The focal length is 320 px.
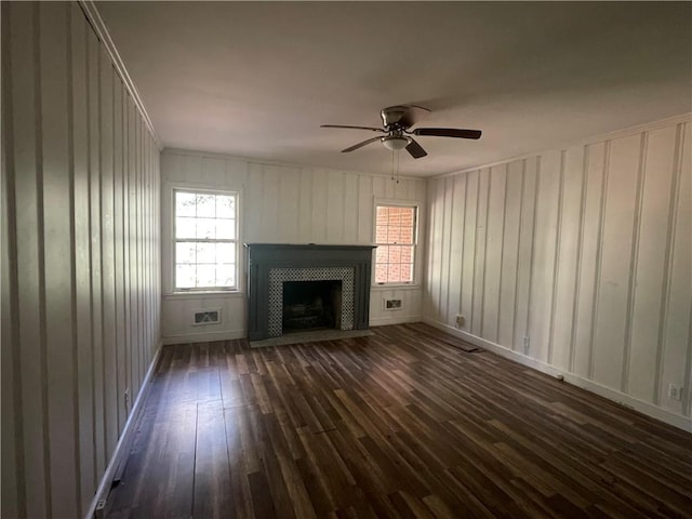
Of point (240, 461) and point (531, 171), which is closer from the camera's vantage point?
point (240, 461)

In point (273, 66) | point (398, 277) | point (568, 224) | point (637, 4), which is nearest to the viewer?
point (637, 4)

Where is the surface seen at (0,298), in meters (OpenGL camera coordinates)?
(-0.96, -0.11, -0.90)

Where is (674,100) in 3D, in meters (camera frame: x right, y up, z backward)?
(2.41, 1.17, -2.38)

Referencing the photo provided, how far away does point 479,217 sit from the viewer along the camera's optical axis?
15.4 ft

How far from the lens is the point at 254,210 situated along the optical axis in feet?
15.4

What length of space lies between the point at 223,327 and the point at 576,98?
4.61 metres

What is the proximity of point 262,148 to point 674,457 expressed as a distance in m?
4.68

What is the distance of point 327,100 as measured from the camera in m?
2.50

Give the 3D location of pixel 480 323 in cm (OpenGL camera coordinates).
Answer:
(193, -92, -466)

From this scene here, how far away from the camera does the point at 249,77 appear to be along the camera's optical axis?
7.12 ft

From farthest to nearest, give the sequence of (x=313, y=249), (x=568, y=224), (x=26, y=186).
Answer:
(x=313, y=249)
(x=568, y=224)
(x=26, y=186)

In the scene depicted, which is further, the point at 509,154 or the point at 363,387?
the point at 509,154

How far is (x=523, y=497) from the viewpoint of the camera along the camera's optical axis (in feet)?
6.23

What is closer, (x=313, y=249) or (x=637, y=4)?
(x=637, y=4)

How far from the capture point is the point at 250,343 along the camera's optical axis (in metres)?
4.46

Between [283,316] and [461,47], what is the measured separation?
424cm

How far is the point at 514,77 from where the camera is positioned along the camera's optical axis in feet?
6.89

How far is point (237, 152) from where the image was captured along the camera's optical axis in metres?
4.27

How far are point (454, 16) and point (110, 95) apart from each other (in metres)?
1.94

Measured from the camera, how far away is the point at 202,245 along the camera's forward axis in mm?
4500

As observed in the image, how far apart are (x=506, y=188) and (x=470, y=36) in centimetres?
298

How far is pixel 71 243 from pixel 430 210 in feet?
16.9
